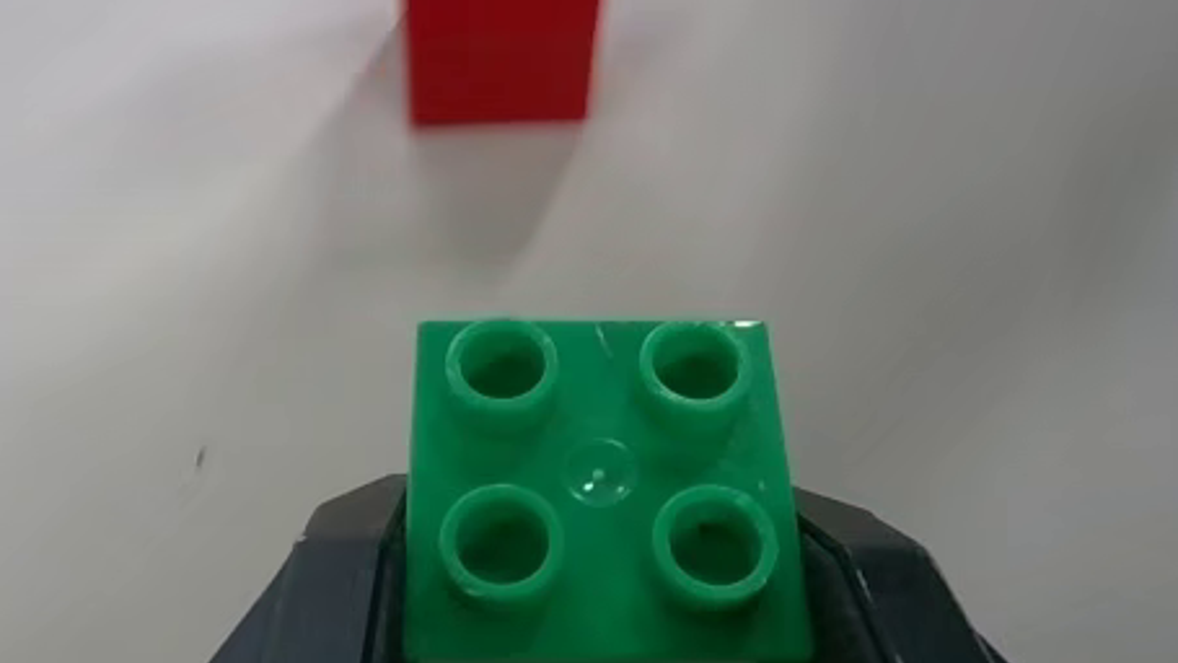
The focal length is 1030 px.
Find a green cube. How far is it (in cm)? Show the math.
Pixel: (604, 573)
Edges: (407, 543), (796, 543)
Size in the image = 796 - 407 = 389 px
Real size ≈ 3.1 cm
Distance = focal length * real size / size in the image = 1030 * 3.1 / 389 = 8.2 cm
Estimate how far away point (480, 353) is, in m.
0.088
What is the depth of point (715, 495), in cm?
7.9
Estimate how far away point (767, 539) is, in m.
0.078
